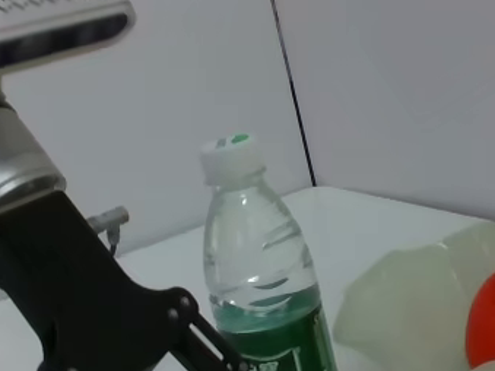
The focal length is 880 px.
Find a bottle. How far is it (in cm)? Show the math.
Location: (262, 282)
Edge pixels: (214, 312), (317, 286)
Apparent span = √((317 − 214)² + (312 − 286)²) = 106 px
Physical span ≈ 5.7 cm
Distance from the camera = focal length × physical span / apparent span = 880 × 5.7 / 106 = 47.3 cm
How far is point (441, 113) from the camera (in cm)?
80.4
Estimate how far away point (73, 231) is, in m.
0.41
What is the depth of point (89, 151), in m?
0.92
